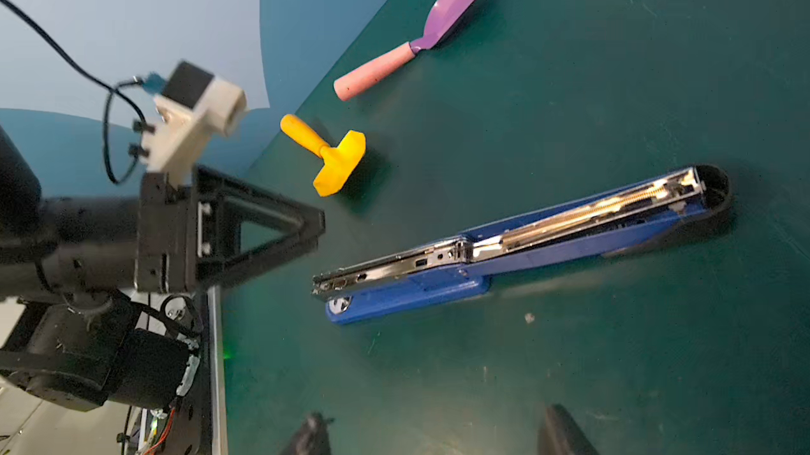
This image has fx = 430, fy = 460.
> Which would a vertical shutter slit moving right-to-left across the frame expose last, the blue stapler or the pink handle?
The pink handle.
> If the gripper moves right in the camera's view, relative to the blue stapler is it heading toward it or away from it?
Toward it.
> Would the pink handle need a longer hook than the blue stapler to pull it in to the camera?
Yes.
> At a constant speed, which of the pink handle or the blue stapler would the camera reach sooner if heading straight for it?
The blue stapler.
